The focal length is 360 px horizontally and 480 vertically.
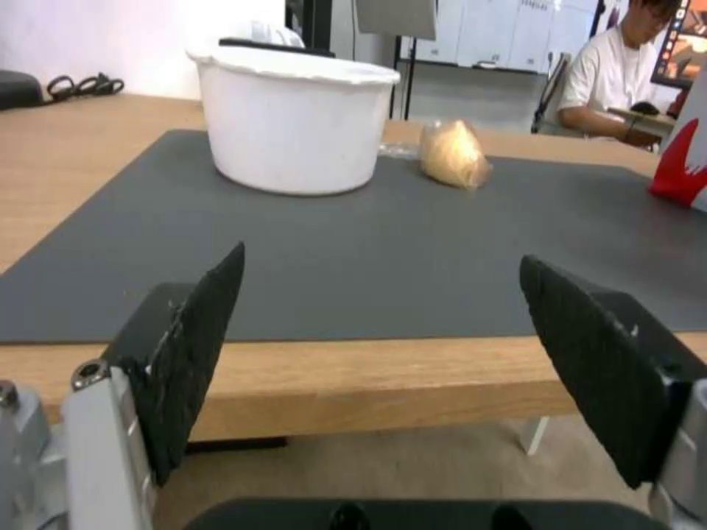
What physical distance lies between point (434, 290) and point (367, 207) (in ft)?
0.438

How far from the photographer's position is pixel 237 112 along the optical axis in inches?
13.34

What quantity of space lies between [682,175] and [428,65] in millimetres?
2606

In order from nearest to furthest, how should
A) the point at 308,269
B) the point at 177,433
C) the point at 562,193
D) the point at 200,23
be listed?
the point at 177,433 → the point at 308,269 → the point at 562,193 → the point at 200,23

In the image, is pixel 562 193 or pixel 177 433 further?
pixel 562 193

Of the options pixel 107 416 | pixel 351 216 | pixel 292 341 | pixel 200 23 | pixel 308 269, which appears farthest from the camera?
pixel 200 23

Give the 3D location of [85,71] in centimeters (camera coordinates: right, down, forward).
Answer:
(-52.9, -29.2, 70.2)

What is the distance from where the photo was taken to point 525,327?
0.256 meters

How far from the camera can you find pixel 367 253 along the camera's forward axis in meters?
0.309

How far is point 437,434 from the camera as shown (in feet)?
3.910

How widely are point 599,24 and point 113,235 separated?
374.3 cm

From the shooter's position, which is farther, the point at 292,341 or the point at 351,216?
the point at 351,216

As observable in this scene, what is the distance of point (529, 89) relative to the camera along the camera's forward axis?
3179 mm

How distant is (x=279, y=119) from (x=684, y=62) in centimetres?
162.0

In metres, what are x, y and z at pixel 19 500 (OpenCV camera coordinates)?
(-0.064, 0.034, 0.069)

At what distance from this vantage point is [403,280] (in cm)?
28.3

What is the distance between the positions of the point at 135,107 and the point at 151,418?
70.6 cm

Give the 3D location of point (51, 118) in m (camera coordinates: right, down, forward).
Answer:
(-0.439, -0.162, 0.516)

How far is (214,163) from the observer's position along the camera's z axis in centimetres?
40.1

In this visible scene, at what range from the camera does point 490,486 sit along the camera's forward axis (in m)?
1.070

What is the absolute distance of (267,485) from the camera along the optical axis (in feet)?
3.276

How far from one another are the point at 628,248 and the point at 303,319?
365 mm

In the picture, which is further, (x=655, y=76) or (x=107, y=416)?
(x=655, y=76)
